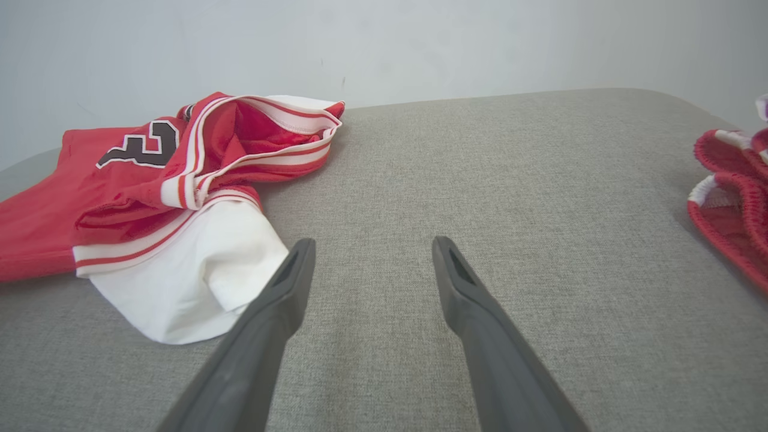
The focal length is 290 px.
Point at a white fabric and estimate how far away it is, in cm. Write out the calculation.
Position in the image: (182, 294)
Edge pixels: (128, 320), (276, 234)
Apparent size = sqrt((276 - 128)^2 + (320 - 234)^2) = 171 px
True size: about 9.7 cm
Distance from the camera = focal length * true size / apparent size = 290 * 9.7 / 171 = 16.5 cm
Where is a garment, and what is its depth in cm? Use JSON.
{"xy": [142, 216], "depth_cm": 18.2}
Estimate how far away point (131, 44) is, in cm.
51.7
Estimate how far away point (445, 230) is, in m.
0.192
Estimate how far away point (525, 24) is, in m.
0.467
